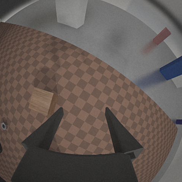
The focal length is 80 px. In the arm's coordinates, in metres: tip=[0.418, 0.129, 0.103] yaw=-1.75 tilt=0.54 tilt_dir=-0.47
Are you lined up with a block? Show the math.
Block: pixel (43, 101)
Where the gripper would land: (80, 109)
Offset right in the picture ≈ -0.091 m
Offset up in the picture ≈ 0.017 m
Picture right, in the arm's axes = (cos(yaw), sin(yaw)) = (cos(-1.75), sin(-1.75)) = (-0.178, -0.984)
Picture up, in the arm's axes = (-sin(yaw), cos(yaw)) = (0.984, -0.178)
Move = offset right · picture right + offset up · picture up = -0.091 · (-0.178, -0.984) + 0.017 · (0.984, -0.178) = (0.033, 0.087) m
Goal = tip + move = (0.418, 0.129) + (0.033, 0.087) = (0.451, 0.216) m
Distance to move = √(0.033² + 0.087²) = 0.093 m
Lined up (within 0.02 m)? 0.093 ≥ 0.02, so no
